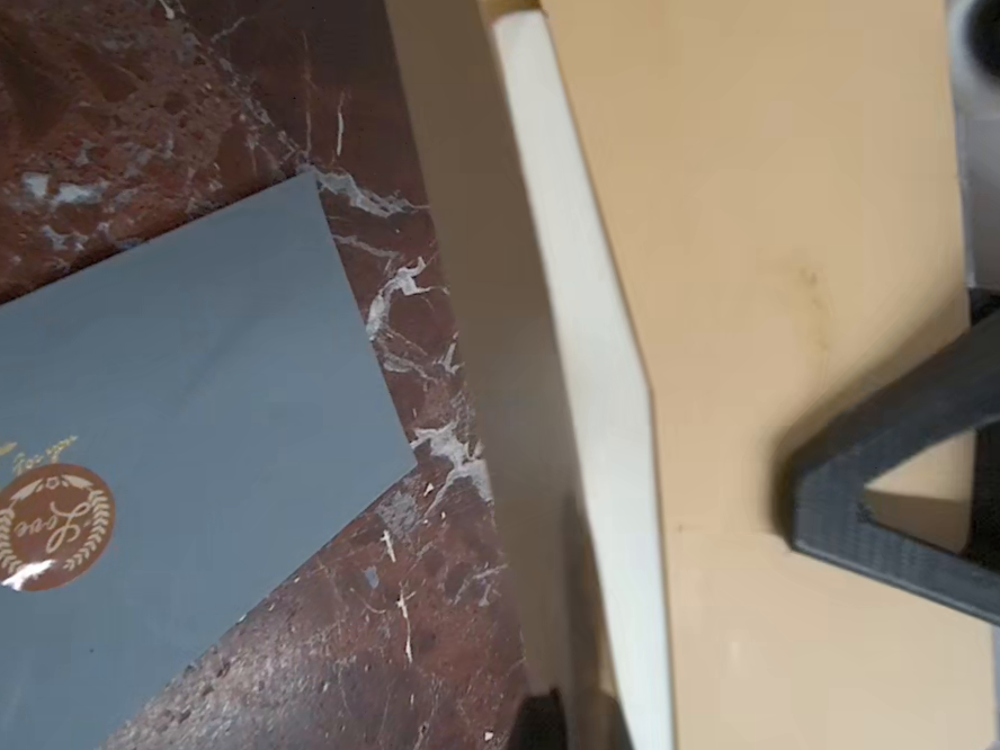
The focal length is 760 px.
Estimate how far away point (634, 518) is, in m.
0.111
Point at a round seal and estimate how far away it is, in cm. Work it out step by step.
Location: (45, 526)
Edges: (47, 465), (47, 589)
Span in pixels = 589 − 465 = 124 px
Actual span ≈ 3.0 cm
Distance = focal length × actual span ÷ span in pixels = 760 × 3.0 ÷ 124 = 18.4 cm
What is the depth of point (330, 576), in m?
0.263
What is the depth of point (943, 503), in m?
0.151
